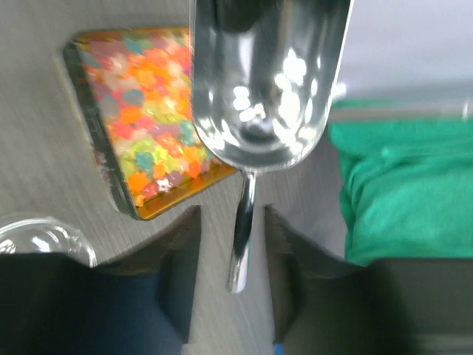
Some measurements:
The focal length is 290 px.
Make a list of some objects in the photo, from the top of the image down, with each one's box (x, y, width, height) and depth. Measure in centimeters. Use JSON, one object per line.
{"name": "tray of colorful candy", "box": [63, 27, 171, 193], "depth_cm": 28.9}
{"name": "green cloth", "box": [329, 117, 144, 149], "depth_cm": 41.3}
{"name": "clear glass bowl", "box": [0, 214, 97, 54], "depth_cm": 24.4}

